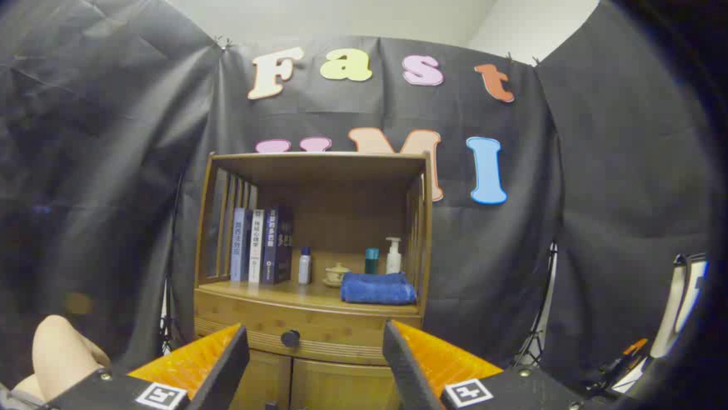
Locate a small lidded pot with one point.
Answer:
(336, 276)

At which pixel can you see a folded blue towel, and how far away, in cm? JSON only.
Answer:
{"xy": [377, 288], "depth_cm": 59.7}

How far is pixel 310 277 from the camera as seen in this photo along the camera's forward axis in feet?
2.71

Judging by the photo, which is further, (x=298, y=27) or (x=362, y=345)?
(x=298, y=27)

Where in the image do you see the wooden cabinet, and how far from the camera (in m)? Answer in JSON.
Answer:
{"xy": [313, 305], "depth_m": 0.547}

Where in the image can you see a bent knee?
[57,354]

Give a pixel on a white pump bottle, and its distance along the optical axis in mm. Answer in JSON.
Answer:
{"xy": [394, 256], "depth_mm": 821}

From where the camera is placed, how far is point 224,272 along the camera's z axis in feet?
2.35

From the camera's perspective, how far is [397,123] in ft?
3.47

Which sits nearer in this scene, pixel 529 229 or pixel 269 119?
pixel 529 229

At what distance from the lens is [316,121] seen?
1069 millimetres

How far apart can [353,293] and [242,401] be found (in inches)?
18.59

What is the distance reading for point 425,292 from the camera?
0.54 m

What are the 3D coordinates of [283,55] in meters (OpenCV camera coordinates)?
(-0.363, -0.880, 1.141)

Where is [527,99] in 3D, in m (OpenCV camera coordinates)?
(0.838, -0.607, 1.078)

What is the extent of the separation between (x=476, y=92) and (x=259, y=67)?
1.04 m

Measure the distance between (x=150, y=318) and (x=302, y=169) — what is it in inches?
32.79

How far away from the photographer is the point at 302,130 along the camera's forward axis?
106.2 centimetres

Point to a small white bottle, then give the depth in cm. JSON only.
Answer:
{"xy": [303, 266], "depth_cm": 81.0}

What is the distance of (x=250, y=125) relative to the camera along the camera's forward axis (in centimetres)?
107.3

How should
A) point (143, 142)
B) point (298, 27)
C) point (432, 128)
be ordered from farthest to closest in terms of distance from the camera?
point (298, 27), point (432, 128), point (143, 142)

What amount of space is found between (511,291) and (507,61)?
1302mm

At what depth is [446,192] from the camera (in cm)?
100.1
